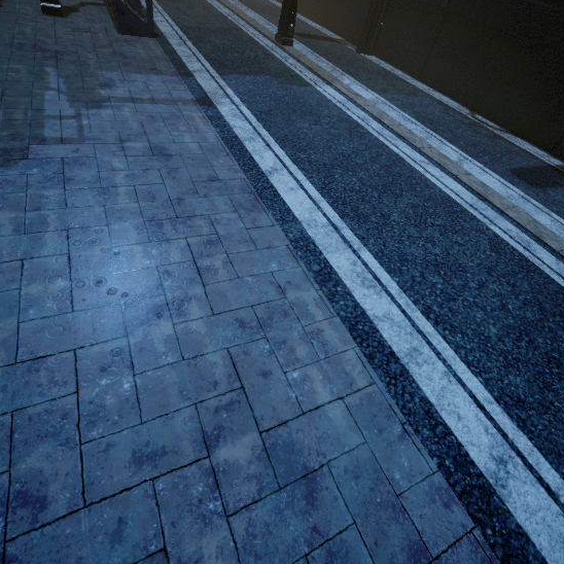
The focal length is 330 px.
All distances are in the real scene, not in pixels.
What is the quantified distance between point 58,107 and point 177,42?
236 inches

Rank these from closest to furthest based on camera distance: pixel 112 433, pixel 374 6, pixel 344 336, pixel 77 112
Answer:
pixel 112 433 → pixel 344 336 → pixel 77 112 → pixel 374 6

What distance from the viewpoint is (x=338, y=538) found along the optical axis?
2.40 metres

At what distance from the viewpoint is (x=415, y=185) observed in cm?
640

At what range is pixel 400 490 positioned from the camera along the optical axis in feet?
8.80

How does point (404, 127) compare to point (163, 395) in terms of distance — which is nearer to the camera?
point (163, 395)

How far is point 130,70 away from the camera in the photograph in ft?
24.9

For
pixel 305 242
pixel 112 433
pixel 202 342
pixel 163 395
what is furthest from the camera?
pixel 305 242

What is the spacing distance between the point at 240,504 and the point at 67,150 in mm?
5262

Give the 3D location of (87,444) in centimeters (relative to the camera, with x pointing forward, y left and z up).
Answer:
(250, 142, -118)

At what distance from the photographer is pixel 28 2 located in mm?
9720

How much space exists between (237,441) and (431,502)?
1616 millimetres

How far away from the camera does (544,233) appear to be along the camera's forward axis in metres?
6.05

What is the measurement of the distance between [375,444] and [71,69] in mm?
9017

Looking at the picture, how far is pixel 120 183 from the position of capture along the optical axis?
4646 mm

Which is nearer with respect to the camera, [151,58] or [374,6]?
[151,58]

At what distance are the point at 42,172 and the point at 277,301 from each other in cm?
371

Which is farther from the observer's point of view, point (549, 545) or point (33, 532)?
point (549, 545)

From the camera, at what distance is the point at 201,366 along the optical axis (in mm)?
3058

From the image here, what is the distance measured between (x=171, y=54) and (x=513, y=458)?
11278 mm

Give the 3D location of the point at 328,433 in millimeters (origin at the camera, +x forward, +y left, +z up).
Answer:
(2872, -403, -1294)

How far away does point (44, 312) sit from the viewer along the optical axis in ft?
10.3

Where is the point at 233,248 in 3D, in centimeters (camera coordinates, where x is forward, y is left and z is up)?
(419, 62, 43)
